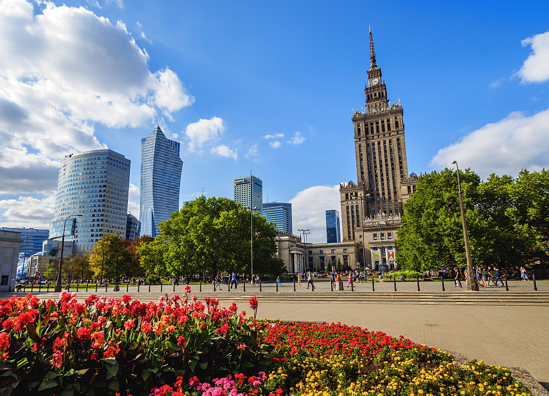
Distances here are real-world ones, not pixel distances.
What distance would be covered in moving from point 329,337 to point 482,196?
3630 centimetres

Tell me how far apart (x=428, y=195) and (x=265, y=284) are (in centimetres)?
2416

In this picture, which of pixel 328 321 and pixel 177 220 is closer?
pixel 328 321

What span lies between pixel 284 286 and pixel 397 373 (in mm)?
31239

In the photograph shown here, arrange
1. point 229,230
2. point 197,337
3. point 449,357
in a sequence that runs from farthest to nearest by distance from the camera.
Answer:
point 229,230 > point 449,357 > point 197,337

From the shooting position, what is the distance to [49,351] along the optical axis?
5156 mm

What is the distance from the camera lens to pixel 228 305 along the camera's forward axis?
23094 mm

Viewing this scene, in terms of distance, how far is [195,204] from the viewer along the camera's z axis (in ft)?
161

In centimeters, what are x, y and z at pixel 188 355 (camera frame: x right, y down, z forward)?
(-169, 308, 612)

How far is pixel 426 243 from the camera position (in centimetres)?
3631

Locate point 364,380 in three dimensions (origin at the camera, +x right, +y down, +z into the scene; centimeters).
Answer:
(190, 383, 655)

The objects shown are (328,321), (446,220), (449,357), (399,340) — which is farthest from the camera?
(446,220)

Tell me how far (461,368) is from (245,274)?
41.5 meters

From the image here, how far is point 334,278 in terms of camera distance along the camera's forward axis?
40.9 m

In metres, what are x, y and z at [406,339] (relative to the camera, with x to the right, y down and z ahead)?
(4.17, 4.47, 9.84)

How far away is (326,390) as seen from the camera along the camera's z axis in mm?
6059

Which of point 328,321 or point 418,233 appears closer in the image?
point 328,321

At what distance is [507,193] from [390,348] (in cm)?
3741

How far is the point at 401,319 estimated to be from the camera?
50.7ft

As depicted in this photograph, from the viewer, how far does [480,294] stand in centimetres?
2161

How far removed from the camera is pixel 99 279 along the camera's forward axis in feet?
191

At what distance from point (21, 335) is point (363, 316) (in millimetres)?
14937
